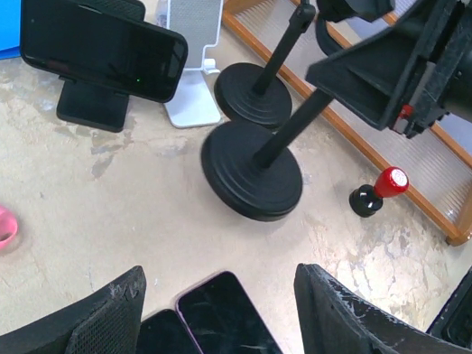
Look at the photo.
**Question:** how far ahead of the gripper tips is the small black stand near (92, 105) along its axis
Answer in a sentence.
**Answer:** Depth-wise, along the approach, the small black stand near (92, 105) lies in front of the fingers by 287 millimetres.

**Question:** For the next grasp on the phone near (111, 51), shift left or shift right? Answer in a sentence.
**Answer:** Measured against the claw, the phone near (111, 51) lies left.

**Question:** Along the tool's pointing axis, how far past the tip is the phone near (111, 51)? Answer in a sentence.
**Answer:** Projected onto the approach axis, the distance from the fingertips to the phone near (111, 51) comes to 281 millimetres.

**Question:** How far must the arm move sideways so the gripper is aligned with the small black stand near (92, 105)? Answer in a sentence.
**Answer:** Centering the tool tip on the small black stand near (92, 105) calls for a sideways translation of 163 millimetres left.

